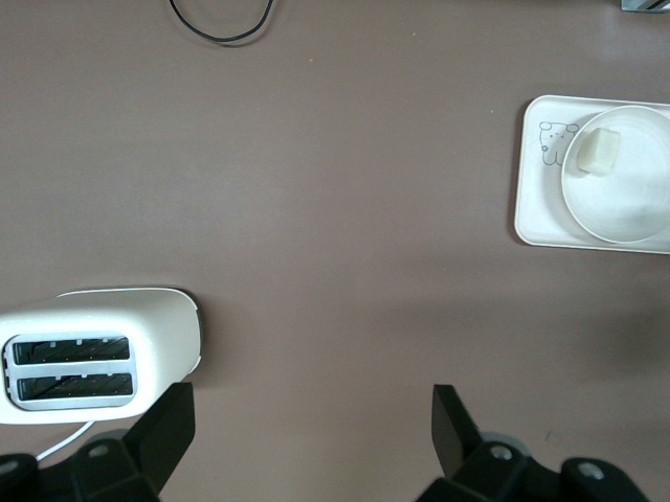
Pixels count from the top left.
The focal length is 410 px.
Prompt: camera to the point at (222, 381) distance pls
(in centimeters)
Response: 61.7

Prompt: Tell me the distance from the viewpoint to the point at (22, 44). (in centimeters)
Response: 57.2

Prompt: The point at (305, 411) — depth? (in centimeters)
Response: 62.4

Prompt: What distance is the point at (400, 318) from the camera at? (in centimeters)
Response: 61.8

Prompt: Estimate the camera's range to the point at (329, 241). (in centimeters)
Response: 60.6

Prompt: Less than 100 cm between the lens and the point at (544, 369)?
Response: Yes

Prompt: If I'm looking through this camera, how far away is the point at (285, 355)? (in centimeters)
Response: 61.7

